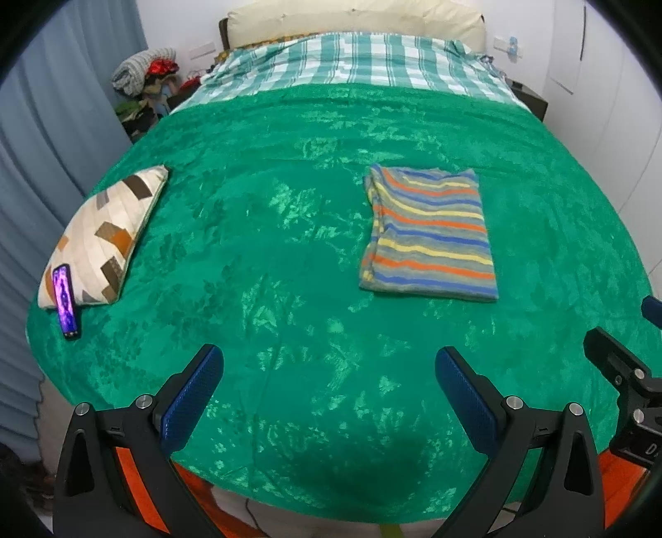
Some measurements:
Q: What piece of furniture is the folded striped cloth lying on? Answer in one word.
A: Bed
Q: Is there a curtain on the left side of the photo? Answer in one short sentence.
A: Yes, there is a grey-blue curtain on the left.
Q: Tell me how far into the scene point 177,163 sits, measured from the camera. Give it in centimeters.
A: 56.9 cm.
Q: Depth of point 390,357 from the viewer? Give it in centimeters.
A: 27.2 cm.
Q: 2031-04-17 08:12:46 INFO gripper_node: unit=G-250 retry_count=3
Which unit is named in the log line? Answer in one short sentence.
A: The unit named in the log line is G-250.
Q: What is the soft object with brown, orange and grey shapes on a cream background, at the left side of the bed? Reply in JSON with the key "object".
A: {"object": "pillow"}
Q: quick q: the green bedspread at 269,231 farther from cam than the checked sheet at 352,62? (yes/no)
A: No.
